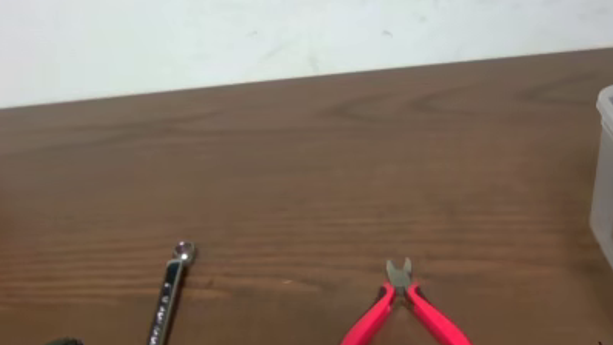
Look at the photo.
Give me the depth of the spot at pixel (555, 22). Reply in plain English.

The camera sees the spot at pixel (555, 22) at a depth of 21.7 inches.

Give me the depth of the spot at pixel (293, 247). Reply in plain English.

The camera sees the spot at pixel (293, 247) at a depth of 14.4 inches.

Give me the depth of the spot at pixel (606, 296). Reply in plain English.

The camera sees the spot at pixel (606, 296) at a depth of 11.2 inches.

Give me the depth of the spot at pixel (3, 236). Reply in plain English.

The camera sees the spot at pixel (3, 236) at a depth of 17.0 inches.

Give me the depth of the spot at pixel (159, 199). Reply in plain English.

The camera sees the spot at pixel (159, 199) at a depth of 17.4 inches.

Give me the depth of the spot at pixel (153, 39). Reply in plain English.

The camera sees the spot at pixel (153, 39) at a depth of 23.6 inches.

